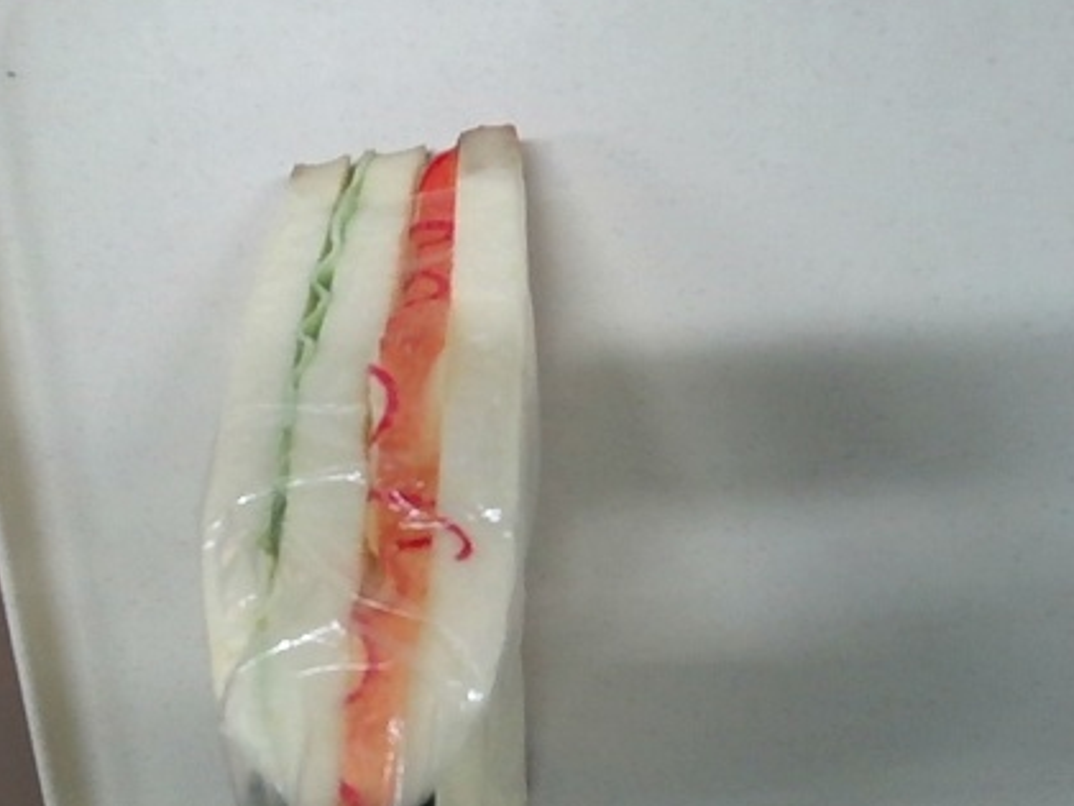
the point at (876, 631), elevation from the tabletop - 0.0in
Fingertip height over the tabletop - 2.6in
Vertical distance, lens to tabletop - 8.2in
